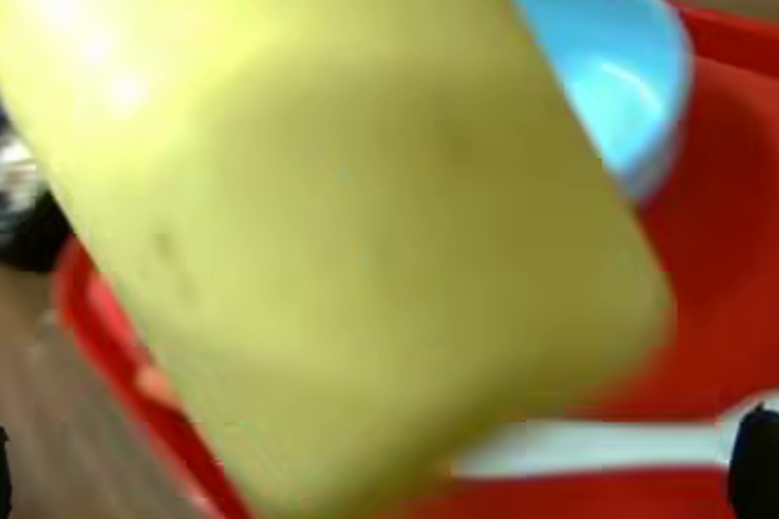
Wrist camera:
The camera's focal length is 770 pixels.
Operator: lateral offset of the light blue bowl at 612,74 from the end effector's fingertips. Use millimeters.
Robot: 110 to the right
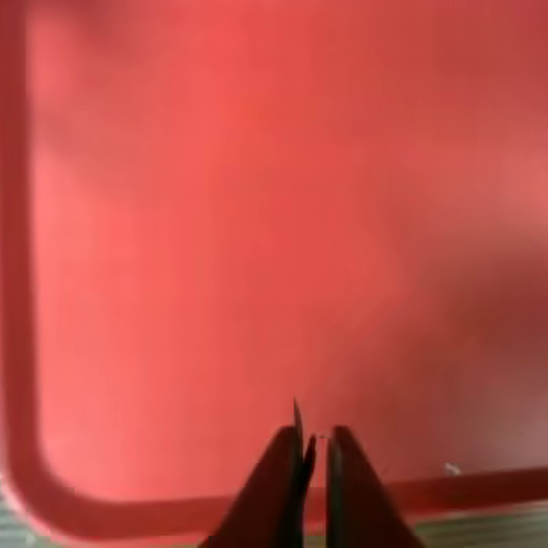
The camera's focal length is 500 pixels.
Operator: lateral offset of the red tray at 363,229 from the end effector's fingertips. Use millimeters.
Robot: 22 to the right
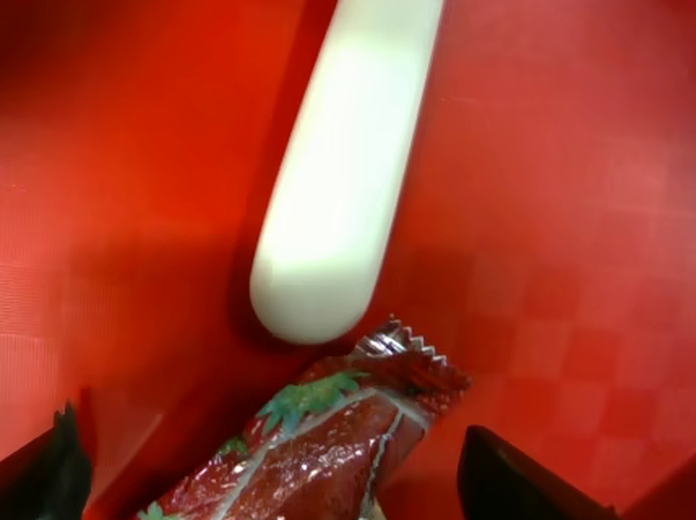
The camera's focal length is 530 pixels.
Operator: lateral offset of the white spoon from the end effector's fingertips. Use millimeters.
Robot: 13 to the right
